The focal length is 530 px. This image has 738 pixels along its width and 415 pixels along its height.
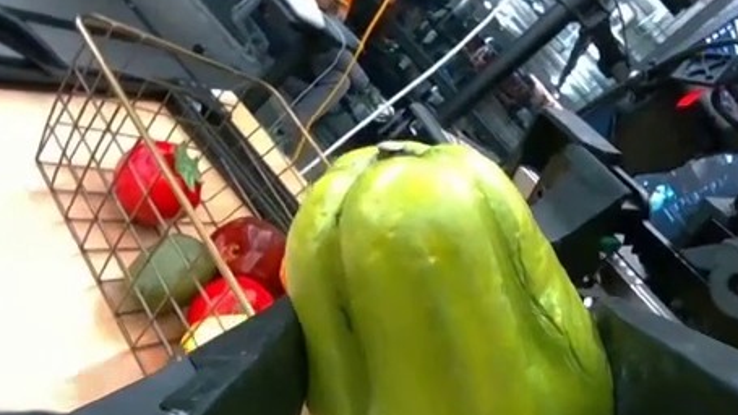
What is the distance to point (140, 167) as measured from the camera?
1.383 feet

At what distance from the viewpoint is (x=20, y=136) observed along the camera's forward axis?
0.417 meters

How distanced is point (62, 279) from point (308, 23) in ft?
5.376

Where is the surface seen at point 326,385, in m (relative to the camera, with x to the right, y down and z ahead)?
(-0.007, 0.032, 0.093)

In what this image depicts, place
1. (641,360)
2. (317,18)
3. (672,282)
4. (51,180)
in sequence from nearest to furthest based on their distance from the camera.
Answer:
(641,360) → (672,282) → (51,180) → (317,18)

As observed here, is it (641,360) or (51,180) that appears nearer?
(641,360)

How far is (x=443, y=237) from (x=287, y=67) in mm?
2067

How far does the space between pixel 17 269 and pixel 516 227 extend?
1.147 ft

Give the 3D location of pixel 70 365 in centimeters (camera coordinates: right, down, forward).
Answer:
(-17.9, 9.5, 31.8)

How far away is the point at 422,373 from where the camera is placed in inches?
3.31

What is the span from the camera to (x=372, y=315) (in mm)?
87

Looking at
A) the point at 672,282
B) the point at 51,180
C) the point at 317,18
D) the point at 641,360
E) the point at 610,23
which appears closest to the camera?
the point at 641,360

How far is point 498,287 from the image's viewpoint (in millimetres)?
85

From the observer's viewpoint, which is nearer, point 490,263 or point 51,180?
point 490,263

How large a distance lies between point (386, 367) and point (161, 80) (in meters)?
0.597

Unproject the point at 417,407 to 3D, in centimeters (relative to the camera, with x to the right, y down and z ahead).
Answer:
(0.8, 3.3, 8.4)

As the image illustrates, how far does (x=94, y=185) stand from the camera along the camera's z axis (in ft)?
1.441

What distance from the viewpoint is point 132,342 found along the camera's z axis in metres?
0.360

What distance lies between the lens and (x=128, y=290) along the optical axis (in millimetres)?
380

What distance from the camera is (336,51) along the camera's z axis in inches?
81.78

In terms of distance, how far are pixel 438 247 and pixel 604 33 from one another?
116.1 cm

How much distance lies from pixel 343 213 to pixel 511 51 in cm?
102.7

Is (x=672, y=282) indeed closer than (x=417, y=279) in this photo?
No
